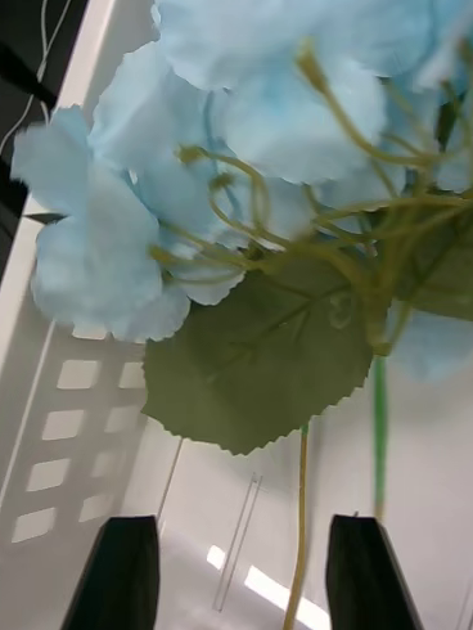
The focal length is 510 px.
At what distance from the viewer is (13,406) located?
22.9 cm

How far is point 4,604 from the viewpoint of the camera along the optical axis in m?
0.253

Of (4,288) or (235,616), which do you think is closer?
(4,288)

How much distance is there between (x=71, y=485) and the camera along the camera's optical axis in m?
0.271

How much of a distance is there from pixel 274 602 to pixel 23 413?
6.06 inches

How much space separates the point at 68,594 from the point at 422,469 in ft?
0.688

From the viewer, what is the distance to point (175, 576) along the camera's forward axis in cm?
28.6

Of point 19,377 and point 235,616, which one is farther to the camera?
point 235,616

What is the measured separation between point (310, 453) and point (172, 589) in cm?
11.2

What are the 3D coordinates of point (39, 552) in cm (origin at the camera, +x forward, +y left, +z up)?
(26.6, 10.1, -12.1)

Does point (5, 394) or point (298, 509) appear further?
point (298, 509)

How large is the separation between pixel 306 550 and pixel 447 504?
7.2 centimetres

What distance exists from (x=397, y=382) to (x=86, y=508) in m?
0.181

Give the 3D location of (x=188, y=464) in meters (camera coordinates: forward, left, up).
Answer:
(0.288, 0.027, -0.083)

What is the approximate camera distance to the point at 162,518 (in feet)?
0.960

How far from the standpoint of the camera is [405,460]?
0.236 m

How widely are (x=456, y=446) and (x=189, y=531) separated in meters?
0.149

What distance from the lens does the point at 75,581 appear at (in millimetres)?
298

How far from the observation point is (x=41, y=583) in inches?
10.76

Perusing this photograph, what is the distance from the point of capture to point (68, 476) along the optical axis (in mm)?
267

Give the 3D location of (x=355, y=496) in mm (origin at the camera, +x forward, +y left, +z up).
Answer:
(245, -57, -86)
